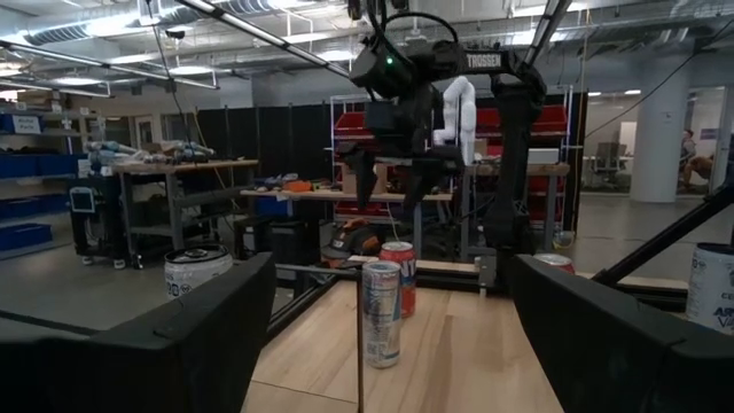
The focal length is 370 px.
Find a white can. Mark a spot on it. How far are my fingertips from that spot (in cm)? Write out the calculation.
Where the fingertips would meet: at (403, 274), depth ≈ 11.0 cm
White can: at (195, 264), depth ≈ 31.2 cm
Forward = object depth - fingertip depth = 31.2 - 11.0 = 20.2 cm
Right of the fingertips ≈ -15.7 cm
Down from the fingertips ≈ 2.7 cm
Distance = √(forward² + right² + down²) = √(20.2² + (-15.7)² + 2.7²) = 25.7 cm
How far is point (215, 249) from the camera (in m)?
0.351
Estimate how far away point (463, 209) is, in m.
2.694
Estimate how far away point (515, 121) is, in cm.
69.9
